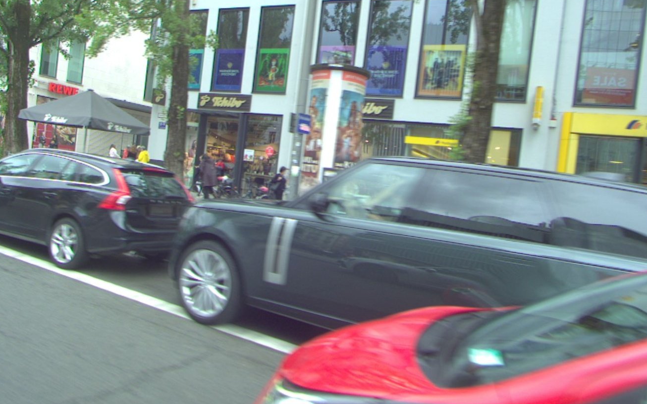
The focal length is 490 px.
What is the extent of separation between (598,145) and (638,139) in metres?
2.05

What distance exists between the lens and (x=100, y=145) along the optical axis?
3308 cm

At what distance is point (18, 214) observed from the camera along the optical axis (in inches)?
250

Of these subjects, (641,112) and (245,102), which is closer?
(641,112)

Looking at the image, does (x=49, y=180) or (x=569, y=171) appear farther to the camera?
(x=569, y=171)

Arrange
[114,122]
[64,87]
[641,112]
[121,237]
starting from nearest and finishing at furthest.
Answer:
[121,237] < [114,122] < [641,112] < [64,87]

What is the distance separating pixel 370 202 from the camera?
5818 millimetres

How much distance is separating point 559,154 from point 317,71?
8.58m

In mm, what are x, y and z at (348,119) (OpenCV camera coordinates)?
(568, -1926, 11789)

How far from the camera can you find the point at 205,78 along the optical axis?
20937 mm

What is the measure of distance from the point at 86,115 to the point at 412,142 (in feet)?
34.9

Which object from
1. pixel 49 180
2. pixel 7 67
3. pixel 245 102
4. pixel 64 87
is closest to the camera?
pixel 49 180

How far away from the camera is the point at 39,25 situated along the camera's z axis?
52.9 ft

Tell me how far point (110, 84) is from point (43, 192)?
30299mm

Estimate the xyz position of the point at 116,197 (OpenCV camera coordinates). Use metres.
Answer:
(-2.56, -0.05, 5.86)

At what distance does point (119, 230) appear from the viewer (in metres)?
5.81

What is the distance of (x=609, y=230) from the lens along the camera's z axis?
375 cm

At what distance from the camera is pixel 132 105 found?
32935 millimetres

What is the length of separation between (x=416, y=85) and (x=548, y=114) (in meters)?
4.21

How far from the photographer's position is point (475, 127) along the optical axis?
9207 mm

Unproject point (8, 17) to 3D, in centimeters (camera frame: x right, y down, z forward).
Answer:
(-1047, -591, 1519)

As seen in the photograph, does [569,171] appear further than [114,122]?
Yes

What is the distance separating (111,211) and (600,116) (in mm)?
14649
